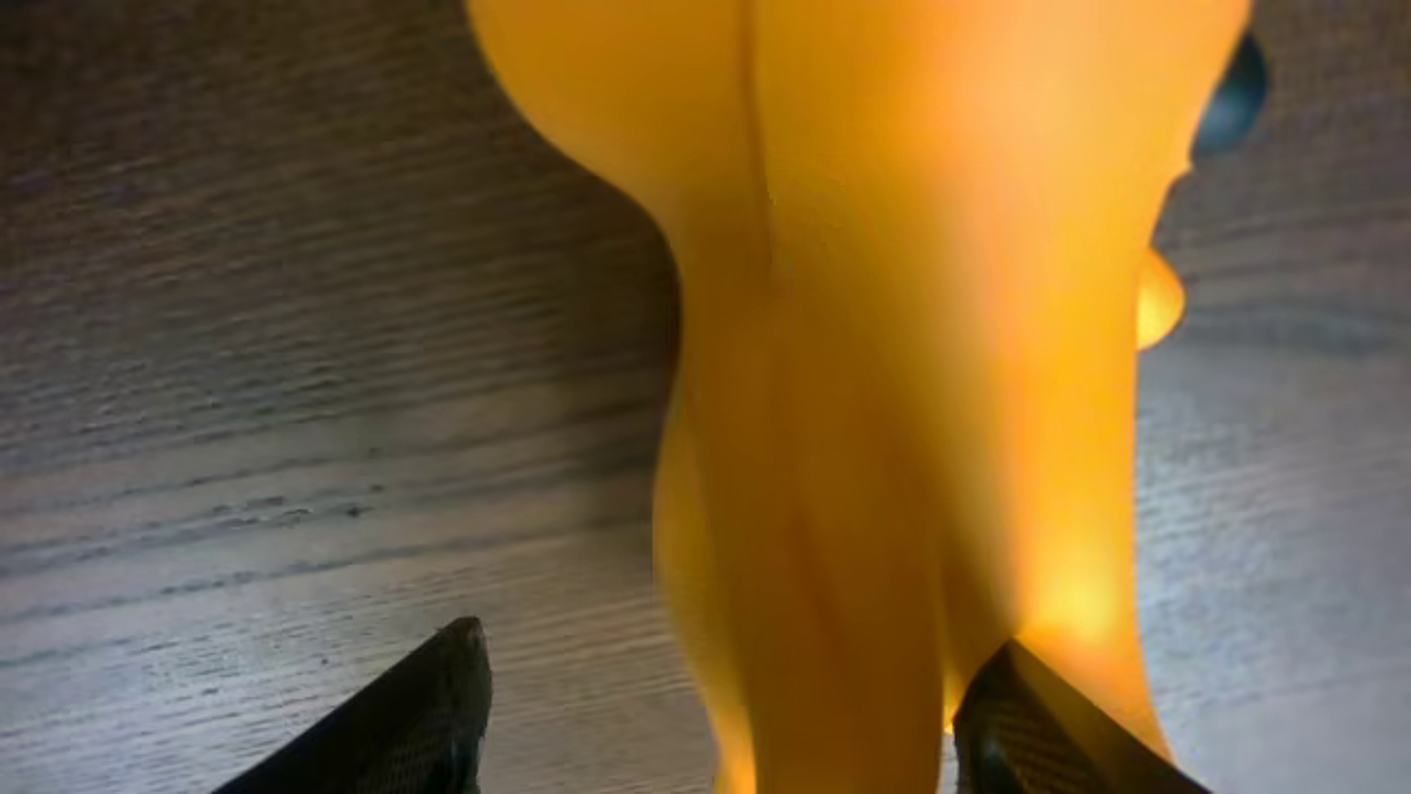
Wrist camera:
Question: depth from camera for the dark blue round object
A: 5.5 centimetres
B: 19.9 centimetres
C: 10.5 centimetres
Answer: C

